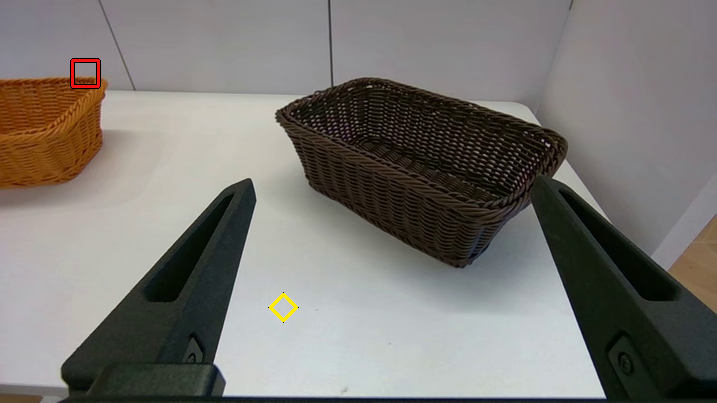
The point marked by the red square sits 68.7 cm from the camera.
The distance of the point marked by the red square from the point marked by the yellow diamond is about 68.2 cm.
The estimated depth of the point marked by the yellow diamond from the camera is 31.4 cm.
